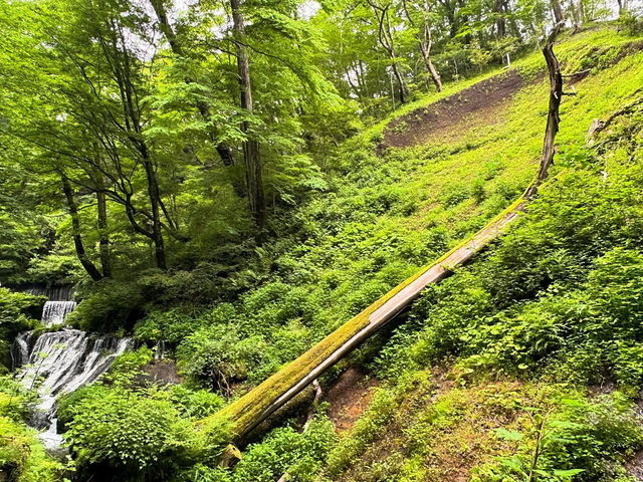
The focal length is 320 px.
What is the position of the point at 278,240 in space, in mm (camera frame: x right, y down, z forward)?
(-1752, -21, 13008)

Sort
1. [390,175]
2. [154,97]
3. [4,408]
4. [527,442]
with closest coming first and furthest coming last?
1. [527,442]
2. [4,408]
3. [154,97]
4. [390,175]

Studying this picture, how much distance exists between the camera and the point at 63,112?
11.1 meters

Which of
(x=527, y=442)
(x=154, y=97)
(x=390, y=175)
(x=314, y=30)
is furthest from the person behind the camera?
(x=390, y=175)

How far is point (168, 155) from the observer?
1235 centimetres

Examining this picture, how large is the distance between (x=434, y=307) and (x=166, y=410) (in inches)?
181

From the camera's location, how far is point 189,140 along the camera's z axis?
13.2m

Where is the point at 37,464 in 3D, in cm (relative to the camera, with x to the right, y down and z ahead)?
(-325, 256, 363)

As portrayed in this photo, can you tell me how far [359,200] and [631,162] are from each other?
894 cm

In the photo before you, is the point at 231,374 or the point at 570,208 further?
the point at 231,374

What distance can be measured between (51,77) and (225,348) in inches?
394

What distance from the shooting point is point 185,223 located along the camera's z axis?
1408 cm

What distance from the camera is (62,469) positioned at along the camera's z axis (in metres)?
4.18

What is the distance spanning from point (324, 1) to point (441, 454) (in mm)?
13122

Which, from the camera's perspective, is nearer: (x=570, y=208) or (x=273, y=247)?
(x=570, y=208)

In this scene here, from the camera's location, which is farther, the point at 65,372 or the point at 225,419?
the point at 65,372

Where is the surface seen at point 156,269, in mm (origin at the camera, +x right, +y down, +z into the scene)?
(-5926, 1027, 11367)

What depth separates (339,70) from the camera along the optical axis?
2430 cm

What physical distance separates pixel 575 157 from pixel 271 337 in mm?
7635

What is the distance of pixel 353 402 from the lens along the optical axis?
5418mm

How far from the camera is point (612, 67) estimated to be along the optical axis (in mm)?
11719

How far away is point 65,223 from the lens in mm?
13586

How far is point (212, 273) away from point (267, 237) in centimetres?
273
